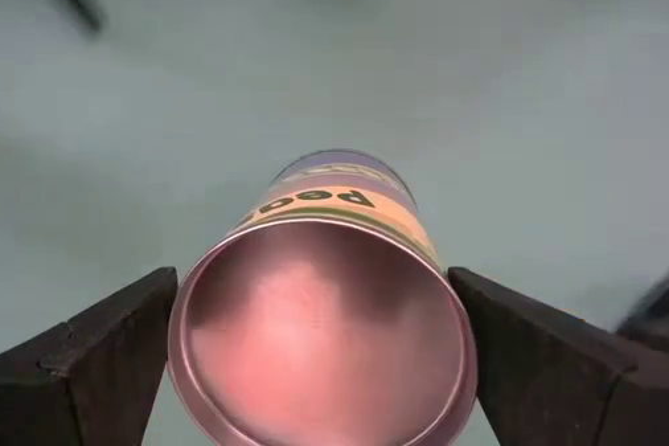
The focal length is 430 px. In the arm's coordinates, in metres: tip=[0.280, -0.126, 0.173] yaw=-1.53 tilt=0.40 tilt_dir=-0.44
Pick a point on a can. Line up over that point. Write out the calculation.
Can: pixel (328, 315)
Where the gripper would land: (311, 286)
Offset right in the picture ~ 0.001 m
Offset up in the picture ~ -0.006 m
Picture right, in the arm's axes = (cos(yaw), sin(yaw)) = (cos(-1.53), sin(-1.53)) = (0.041, -0.999)
Picture up, in the arm's axes = (-sin(yaw), cos(yaw)) = (0.999, 0.041)
Move = offset right * picture right + offset up * picture up = 0.001 * (0.041, -0.999) + (-0.006) * (0.999, 0.041) = (-0.006, -0.001) m
Target = tip + move = (0.280, -0.126) + (-0.006, -0.001) = (0.274, -0.127) m
Length of the move = sqrt((-0.006)**2 + (-0.001)**2) = 0.006 m
Lined up to begin with (within 0.02 m)? 0.006 < 0.02, so yes
